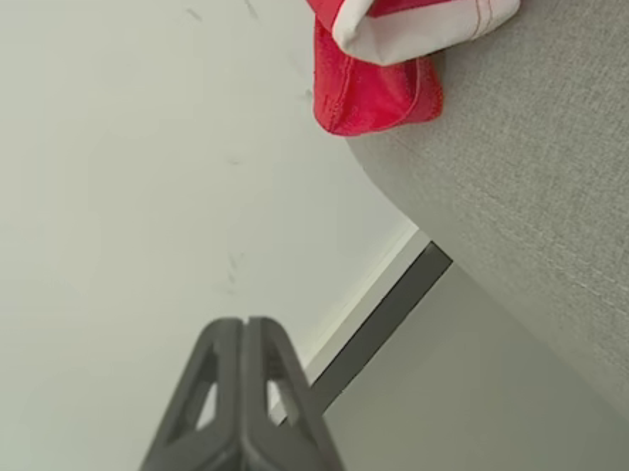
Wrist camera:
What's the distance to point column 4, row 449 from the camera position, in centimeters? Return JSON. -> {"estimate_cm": 72.5}
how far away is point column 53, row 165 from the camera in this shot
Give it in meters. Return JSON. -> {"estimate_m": 0.618}
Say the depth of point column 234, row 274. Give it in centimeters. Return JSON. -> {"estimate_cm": 71.1}
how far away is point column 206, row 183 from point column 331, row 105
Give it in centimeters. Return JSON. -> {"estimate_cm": 32.6}
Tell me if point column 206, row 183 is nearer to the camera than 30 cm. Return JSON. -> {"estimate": false}
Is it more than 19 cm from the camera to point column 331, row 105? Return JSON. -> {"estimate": true}
